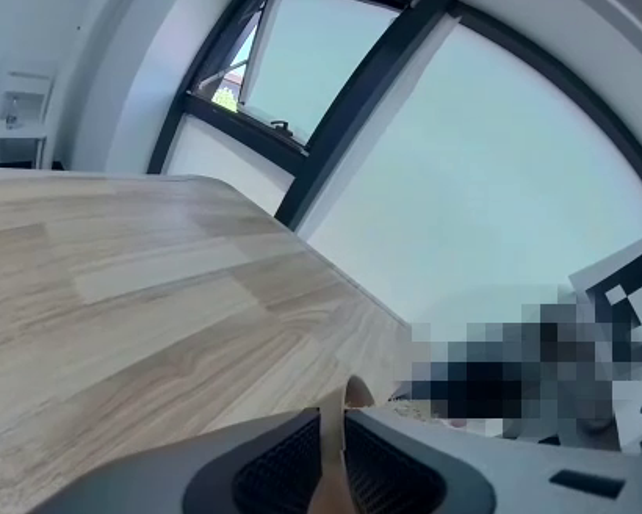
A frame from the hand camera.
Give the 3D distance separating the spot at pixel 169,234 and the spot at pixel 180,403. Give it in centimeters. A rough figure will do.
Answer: 26 centimeters
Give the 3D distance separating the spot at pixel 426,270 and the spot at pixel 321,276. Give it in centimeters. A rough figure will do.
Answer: 52 centimeters
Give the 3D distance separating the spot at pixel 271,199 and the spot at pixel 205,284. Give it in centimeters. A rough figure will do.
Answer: 79 centimeters
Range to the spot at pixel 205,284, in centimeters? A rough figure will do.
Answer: 28 centimeters
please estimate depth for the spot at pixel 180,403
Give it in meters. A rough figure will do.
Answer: 0.15 meters
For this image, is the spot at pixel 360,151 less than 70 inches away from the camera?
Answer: yes
